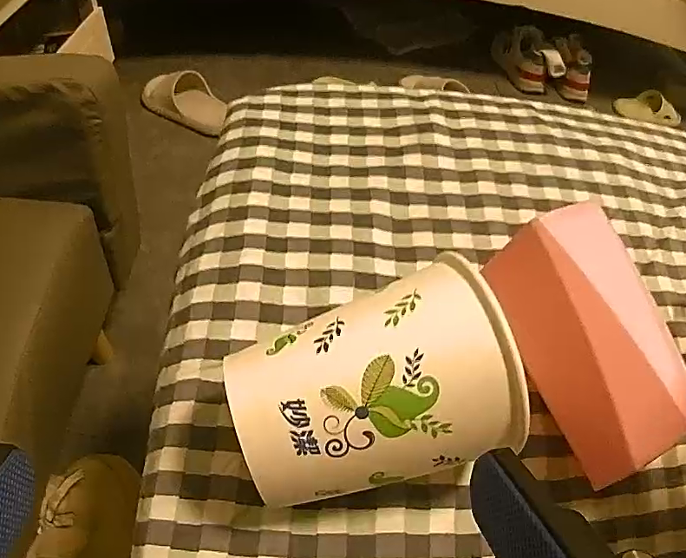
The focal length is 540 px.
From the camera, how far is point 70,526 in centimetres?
46.6

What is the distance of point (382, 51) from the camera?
1329 millimetres

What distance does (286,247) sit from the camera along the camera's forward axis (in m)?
0.24

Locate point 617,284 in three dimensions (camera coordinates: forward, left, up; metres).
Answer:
(0.172, -0.098, -0.001)

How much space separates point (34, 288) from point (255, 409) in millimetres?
429

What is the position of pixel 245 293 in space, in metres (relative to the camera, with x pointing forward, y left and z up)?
(0.221, 0.041, -0.006)

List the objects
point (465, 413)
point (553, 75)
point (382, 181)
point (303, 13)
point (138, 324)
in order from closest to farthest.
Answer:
1. point (465, 413)
2. point (382, 181)
3. point (138, 324)
4. point (553, 75)
5. point (303, 13)

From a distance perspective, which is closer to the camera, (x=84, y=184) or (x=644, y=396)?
(x=644, y=396)

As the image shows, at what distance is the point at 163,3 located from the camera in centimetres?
131.7

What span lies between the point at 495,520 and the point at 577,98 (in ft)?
4.56

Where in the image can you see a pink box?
(591, 347)

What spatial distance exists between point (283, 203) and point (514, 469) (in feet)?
0.61

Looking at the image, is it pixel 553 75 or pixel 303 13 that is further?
pixel 303 13

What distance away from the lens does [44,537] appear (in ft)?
1.47

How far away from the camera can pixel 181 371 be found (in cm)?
19.8

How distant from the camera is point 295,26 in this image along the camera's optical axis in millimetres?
1391

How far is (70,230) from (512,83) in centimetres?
115.6

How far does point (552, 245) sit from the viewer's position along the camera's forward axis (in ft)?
0.58
